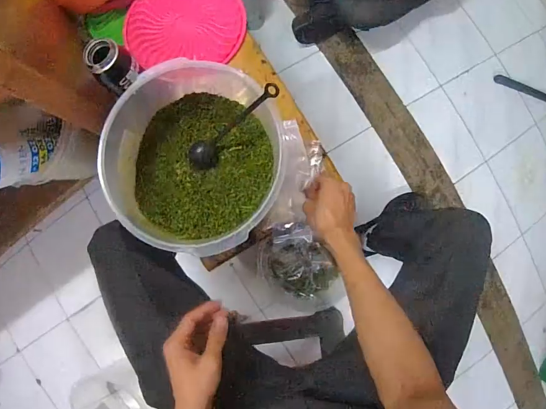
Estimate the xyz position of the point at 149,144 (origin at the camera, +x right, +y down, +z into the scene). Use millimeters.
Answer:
(-202, -98, 596)

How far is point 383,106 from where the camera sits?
45.71 inches

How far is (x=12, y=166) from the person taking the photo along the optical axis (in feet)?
2.281

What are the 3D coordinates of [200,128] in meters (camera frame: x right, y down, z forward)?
(-0.112, -0.118, 0.579)

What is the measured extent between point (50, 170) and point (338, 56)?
917mm

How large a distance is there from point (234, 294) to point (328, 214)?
69.0cm

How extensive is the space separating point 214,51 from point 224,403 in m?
0.610

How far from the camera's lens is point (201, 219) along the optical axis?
54.6 centimetres

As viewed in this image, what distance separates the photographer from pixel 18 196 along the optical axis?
1073 millimetres

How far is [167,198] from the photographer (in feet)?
1.861

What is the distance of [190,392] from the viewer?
39.3 cm

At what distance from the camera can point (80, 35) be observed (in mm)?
704

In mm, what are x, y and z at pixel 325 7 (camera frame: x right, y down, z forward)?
(162, -632, 1100)

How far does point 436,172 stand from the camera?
3.827 ft

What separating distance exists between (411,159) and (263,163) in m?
0.749

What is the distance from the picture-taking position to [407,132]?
1.159 meters
